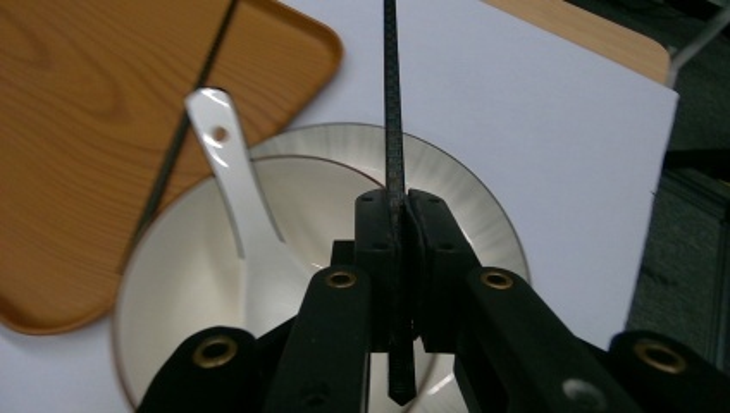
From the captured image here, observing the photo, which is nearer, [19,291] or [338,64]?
[19,291]

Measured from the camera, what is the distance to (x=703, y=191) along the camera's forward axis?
3.434 feet

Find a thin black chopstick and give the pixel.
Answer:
(391, 85)

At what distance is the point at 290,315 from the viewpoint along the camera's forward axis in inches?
6.53

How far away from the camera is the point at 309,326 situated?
0.197 ft

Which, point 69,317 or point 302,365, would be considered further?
point 69,317

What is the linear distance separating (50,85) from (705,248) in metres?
1.324

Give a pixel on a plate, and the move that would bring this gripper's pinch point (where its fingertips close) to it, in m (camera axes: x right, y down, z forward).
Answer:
(465, 188), offset (0.050, -0.017, 0.104)

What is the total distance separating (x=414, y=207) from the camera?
0.103 meters

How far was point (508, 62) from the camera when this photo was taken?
1.009ft

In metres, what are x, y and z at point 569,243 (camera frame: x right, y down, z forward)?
(0.129, 0.024, 0.235)

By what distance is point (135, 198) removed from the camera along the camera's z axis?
21.8 centimetres

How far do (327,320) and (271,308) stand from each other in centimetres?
11.0

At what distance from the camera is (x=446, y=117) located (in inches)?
10.77

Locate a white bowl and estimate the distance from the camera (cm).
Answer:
[188, 284], 16.3 cm

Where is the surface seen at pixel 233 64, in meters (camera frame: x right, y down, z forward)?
(-0.096, -0.103, 0.272)

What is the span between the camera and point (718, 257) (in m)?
0.959

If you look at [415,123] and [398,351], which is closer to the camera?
[398,351]

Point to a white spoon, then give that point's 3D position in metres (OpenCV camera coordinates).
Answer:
(233,188), at (-0.052, -0.007, 0.149)

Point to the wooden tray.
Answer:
[85, 129]

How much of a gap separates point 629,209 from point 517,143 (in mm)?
86

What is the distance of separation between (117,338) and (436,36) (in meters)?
0.300
